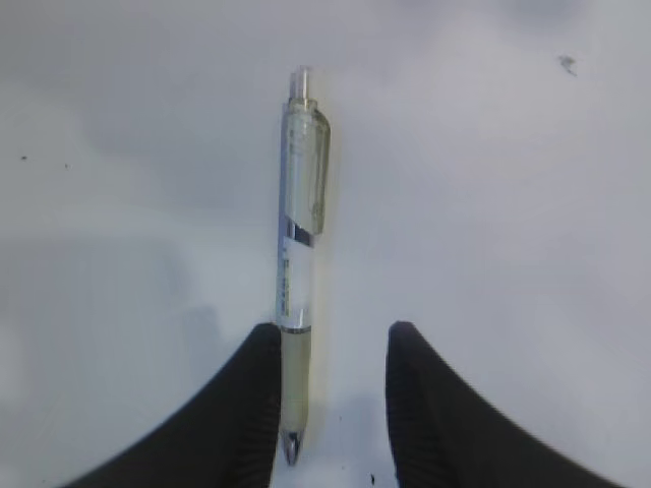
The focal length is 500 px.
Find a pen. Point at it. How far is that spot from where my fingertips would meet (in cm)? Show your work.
Where the fingertips would meet: pixel (335, 359), depth ≈ 12.0 cm
Pen: pixel (297, 265), depth ≈ 18.3 cm
Forward = object depth - fingertip depth = 18.3 - 12.0 = 6.3 cm
Right of the fingertips ≈ -1.3 cm
Down from the fingertips ≈ -1.8 cm
Straight-line distance = √(forward² + right² + down²) = √(6.3² + (-1.3)² + (-1.8)²) = 6.7 cm
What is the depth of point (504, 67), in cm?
18.4
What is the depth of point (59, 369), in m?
0.19
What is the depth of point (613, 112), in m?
0.19
